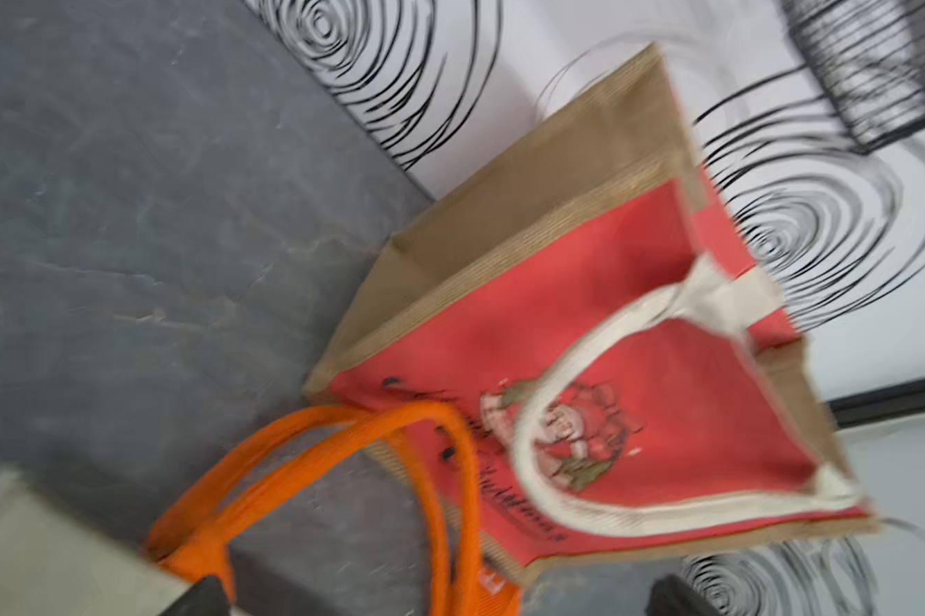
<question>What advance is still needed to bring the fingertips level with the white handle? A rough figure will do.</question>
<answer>Approximately 11 cm</answer>
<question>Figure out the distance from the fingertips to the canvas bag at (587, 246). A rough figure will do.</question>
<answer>Approximately 15 cm</answer>
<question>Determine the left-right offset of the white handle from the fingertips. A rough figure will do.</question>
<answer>Right: 11 cm</answer>
